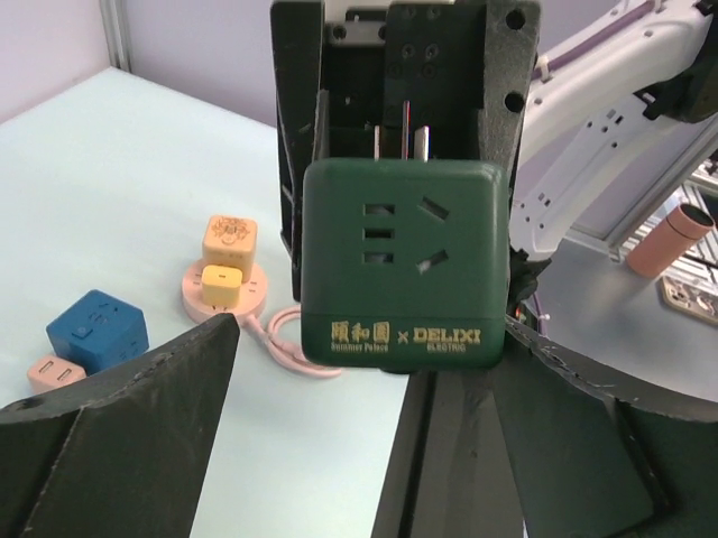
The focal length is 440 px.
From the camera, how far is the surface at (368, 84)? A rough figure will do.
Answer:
19 centimetres
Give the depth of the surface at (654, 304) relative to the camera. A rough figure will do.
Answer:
77 centimetres
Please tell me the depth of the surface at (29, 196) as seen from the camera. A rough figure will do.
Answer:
60 centimetres
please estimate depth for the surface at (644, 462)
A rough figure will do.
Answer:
6 centimetres
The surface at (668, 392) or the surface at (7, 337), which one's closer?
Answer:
the surface at (668, 392)
